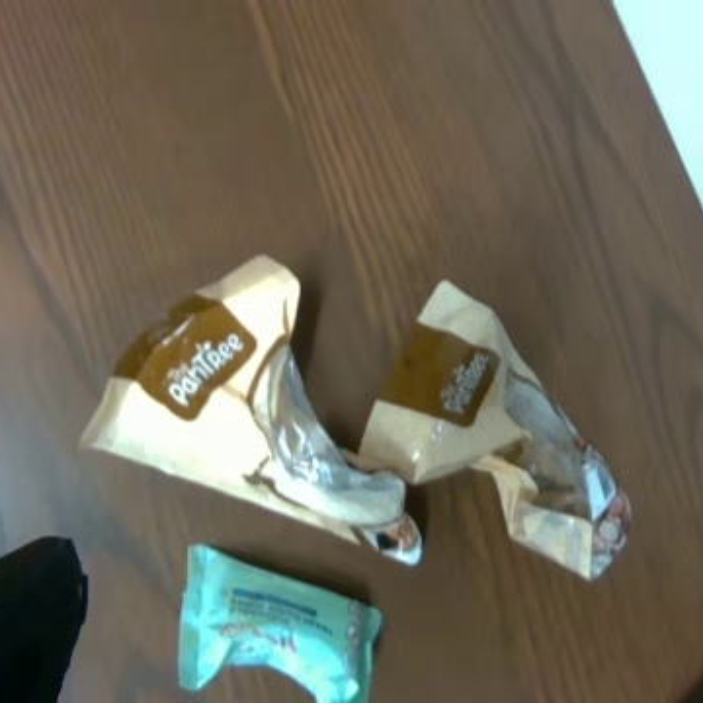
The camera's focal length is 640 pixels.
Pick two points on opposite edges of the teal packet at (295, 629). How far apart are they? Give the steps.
Physical size ~ 11.5 cm
Edge pixels: (182, 616), (374, 639)
Size in pixels = sqrt((374 - 182)**2 + (639 - 616)**2) = 193 px
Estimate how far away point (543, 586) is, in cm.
45.5
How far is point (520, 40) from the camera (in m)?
0.54
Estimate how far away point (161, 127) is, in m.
0.42
